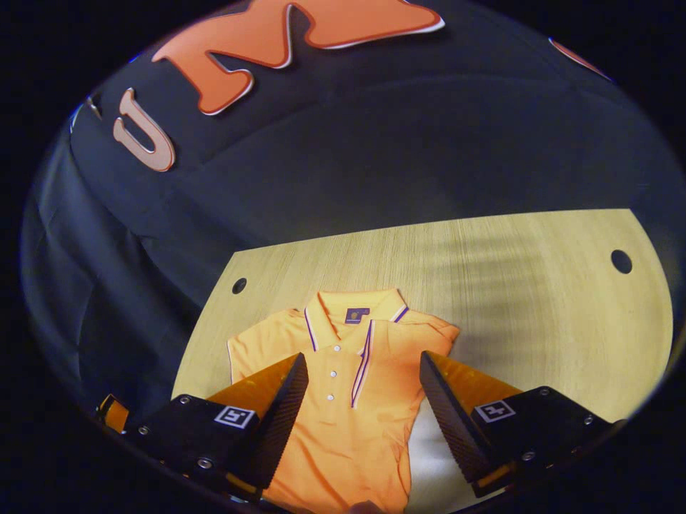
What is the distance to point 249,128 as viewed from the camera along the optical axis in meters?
0.277

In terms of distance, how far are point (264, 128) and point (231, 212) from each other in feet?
0.908

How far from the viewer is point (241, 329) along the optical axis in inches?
16.18

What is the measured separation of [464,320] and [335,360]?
185 mm

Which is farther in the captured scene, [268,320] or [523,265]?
[268,320]

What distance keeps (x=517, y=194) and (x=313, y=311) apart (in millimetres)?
395

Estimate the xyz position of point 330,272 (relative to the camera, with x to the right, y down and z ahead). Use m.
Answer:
(-0.023, 0.032, 0.425)

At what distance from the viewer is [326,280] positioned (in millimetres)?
415

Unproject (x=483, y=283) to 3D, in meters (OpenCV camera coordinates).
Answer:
(0.193, 0.041, 0.273)

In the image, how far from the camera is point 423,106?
0.677 feet

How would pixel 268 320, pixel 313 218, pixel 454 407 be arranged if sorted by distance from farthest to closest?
pixel 313 218, pixel 268 320, pixel 454 407

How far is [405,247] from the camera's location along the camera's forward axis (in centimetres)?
38.7

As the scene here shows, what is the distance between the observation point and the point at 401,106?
213 millimetres

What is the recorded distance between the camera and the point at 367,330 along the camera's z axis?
30.3 cm

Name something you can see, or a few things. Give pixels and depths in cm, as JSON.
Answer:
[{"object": "table", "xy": [540, 308], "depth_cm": 20.2}, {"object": "shirt", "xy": [342, 400], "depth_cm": 24.3}]

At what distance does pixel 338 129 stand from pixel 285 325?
13.97 inches

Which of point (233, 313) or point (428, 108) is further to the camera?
point (233, 313)

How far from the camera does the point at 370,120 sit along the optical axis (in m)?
0.242
